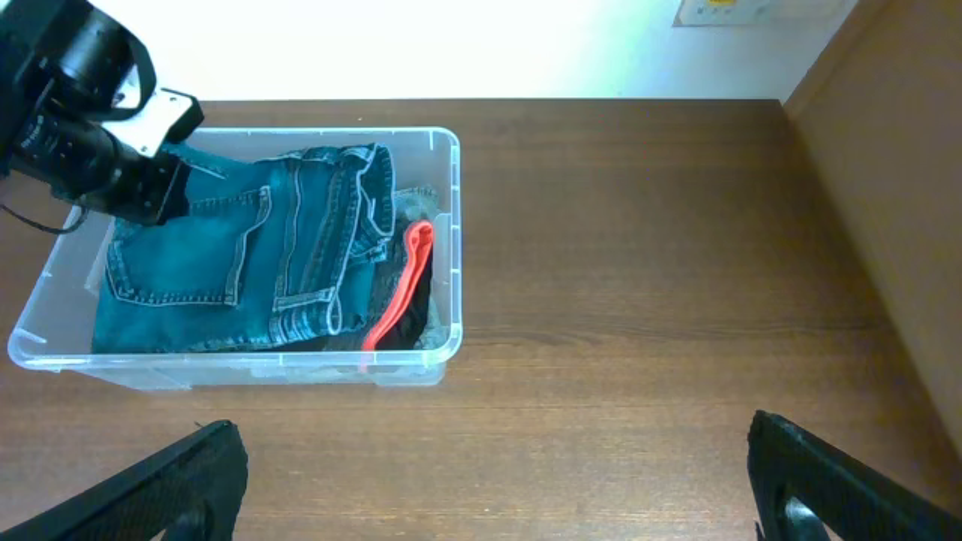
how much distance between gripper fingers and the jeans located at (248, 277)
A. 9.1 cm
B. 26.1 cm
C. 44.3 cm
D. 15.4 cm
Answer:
C.
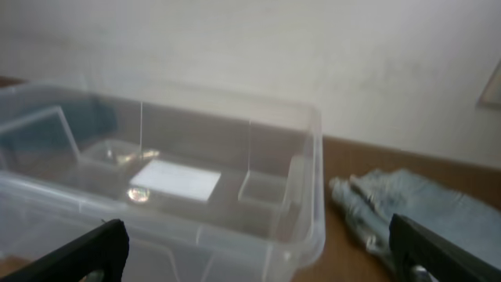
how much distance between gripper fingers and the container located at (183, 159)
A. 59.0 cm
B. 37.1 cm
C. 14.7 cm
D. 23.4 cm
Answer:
B.
